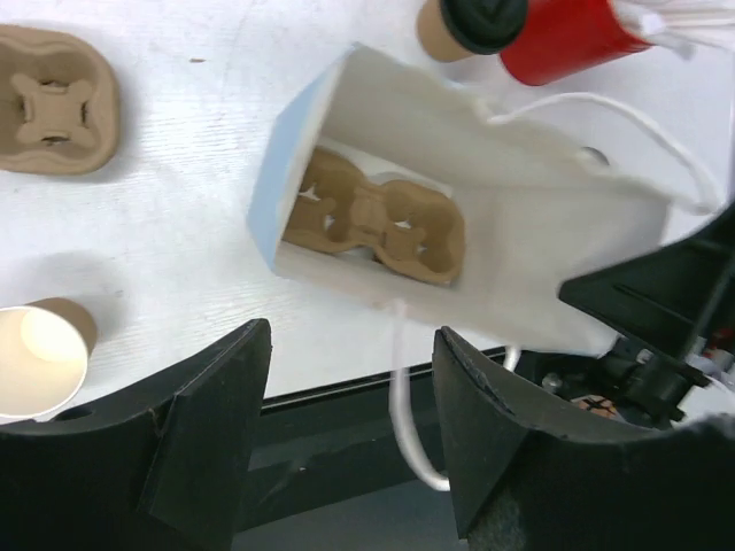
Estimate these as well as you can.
Input: Imagine showing someone this image flipped left-to-right; which object would they see farther right, the brown pulp cup carrier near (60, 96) or the black lid?
Output: the brown pulp cup carrier
Input: Would moving the gripper left in the camera's view bring it closer to the black lid?
Output: no
Input: Suppose a coordinate system puts the brown pulp cup carrier at a lower x than the red cup. Toward which image side, left or right, does x increase?
Output: right
